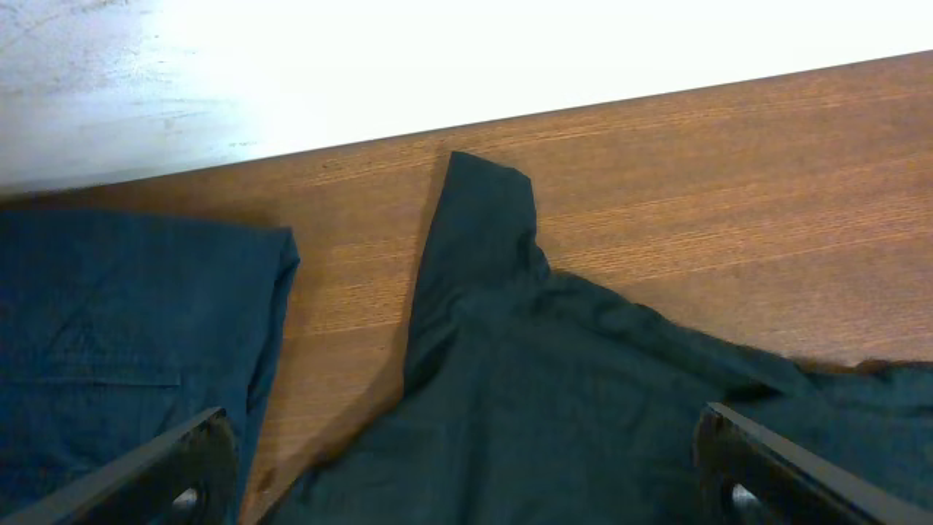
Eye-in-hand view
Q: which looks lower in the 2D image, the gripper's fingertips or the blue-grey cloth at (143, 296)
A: the gripper's fingertips
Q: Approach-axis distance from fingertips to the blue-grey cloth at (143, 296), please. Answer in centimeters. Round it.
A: 20 centimetres
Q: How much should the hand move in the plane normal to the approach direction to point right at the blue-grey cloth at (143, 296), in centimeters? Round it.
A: 22 centimetres left, 9 centimetres down
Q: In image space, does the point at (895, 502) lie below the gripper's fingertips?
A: yes
